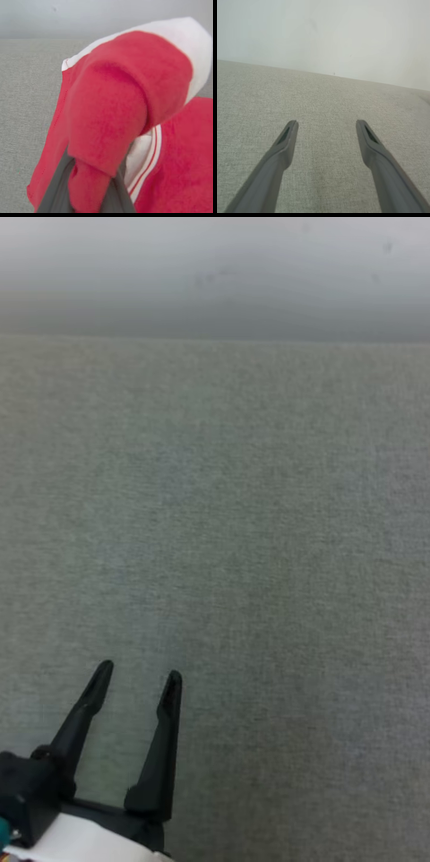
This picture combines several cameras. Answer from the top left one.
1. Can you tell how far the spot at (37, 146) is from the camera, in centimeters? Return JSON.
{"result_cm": 20.6}
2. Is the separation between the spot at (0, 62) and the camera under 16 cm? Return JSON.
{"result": false}
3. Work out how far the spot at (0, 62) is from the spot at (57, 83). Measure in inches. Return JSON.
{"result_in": 4.9}
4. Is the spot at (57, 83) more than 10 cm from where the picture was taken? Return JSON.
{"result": true}
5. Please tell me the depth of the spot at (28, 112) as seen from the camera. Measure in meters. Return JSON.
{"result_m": 0.224}
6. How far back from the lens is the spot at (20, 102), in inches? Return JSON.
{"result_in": 9.0}
